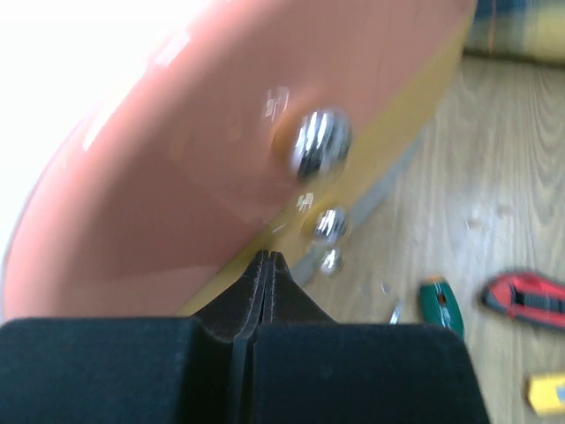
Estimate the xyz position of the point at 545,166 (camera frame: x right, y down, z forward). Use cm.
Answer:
(22.6, -4.3, 29.7)

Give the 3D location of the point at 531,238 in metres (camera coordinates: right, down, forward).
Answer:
(0.202, 0.018, 0.281)

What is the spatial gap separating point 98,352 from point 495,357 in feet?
0.991

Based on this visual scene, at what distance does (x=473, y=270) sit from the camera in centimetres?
27.9

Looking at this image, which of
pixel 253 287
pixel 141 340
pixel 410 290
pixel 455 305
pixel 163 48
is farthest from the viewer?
pixel 410 290

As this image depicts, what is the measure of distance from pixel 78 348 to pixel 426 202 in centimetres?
30.6

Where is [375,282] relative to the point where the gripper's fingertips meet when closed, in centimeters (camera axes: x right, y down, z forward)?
(8.2, 3.6, 13.7)

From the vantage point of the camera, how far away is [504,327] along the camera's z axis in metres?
0.263

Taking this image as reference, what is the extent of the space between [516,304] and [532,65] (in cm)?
23.2

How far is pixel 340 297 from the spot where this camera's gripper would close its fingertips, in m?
0.155

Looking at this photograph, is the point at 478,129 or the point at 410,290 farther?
the point at 478,129

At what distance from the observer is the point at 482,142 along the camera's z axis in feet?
1.022

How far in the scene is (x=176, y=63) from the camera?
71mm

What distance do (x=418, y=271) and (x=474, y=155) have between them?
11.9 centimetres

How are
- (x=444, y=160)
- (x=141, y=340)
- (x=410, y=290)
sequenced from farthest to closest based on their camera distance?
(x=444, y=160) → (x=410, y=290) → (x=141, y=340)

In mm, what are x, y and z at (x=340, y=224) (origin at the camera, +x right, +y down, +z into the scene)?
(23, 4, 145)

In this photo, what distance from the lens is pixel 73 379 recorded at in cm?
3.0

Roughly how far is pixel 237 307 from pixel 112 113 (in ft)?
0.172

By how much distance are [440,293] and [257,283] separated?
19.5cm

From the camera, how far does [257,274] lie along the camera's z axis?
115mm

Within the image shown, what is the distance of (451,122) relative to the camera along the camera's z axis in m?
0.321

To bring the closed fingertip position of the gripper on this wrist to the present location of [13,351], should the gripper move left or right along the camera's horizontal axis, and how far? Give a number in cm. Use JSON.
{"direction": "left", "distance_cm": 1.9}

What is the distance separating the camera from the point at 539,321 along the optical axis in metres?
0.248

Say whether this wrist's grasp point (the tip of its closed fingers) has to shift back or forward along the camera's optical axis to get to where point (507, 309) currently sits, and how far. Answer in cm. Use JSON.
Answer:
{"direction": "forward", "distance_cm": 10.4}

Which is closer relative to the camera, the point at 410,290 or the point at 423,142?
the point at 410,290

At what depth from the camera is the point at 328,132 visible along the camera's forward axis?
0.321ft

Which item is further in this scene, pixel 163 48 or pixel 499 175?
pixel 499 175
